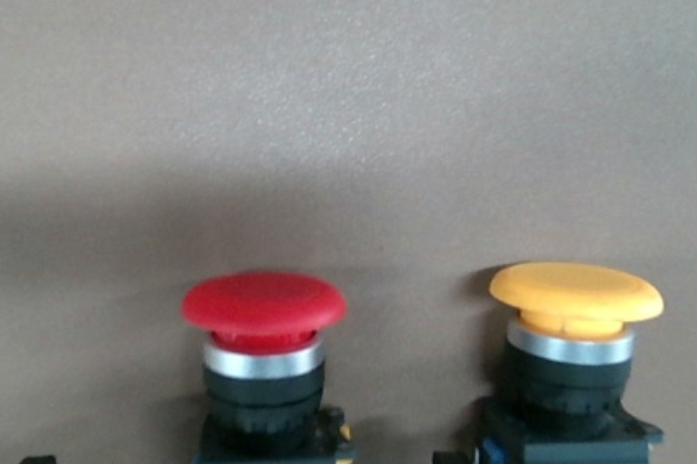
If this photo were turned upside down, would the red button located at [256, 312] show up to the right or left of the orange-yellow button located at [563, 297]? Answer: right
If the orange-yellow button located at [563, 297] got shoved toward the red button located at [256, 312], would it move to the right from the camera's view? Answer: no
